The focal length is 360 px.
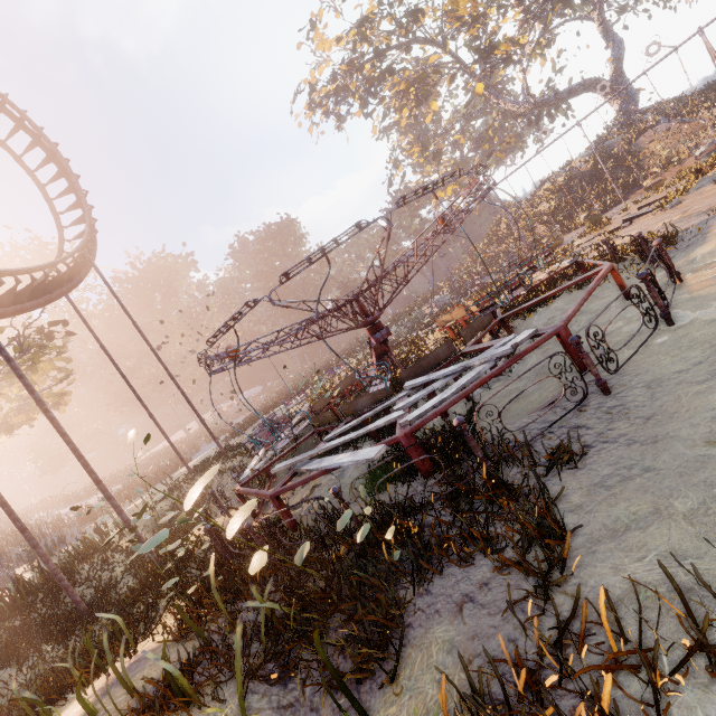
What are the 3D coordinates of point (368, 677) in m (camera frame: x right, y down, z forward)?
(0.10, 3.14, 3.52)

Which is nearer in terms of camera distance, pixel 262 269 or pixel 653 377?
pixel 653 377

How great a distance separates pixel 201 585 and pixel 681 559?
8409 millimetres

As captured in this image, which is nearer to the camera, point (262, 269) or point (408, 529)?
point (408, 529)

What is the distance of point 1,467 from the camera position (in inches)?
2758

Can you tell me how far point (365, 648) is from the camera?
3404 mm

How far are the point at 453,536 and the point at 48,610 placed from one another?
41.5ft

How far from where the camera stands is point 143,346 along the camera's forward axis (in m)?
57.0

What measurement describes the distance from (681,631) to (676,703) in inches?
16.1

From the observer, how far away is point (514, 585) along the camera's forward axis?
316cm

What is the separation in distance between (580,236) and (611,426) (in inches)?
836

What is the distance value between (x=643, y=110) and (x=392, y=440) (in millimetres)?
41931

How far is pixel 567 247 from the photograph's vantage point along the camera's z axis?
65.1 ft

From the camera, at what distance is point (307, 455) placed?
23.5 feet

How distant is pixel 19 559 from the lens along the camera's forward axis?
21750 mm

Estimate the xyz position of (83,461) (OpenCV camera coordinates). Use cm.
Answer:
(-748, 282, 975)

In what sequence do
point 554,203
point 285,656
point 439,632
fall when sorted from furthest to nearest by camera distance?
point 554,203, point 285,656, point 439,632

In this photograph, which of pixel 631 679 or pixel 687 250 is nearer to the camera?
pixel 631 679

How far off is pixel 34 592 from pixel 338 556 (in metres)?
11.7

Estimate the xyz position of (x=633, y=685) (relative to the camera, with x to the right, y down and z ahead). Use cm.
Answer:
(162, 192, 211)

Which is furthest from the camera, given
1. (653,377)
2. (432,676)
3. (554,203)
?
(554,203)

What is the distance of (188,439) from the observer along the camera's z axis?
173 feet

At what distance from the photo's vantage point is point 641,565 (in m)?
2.68
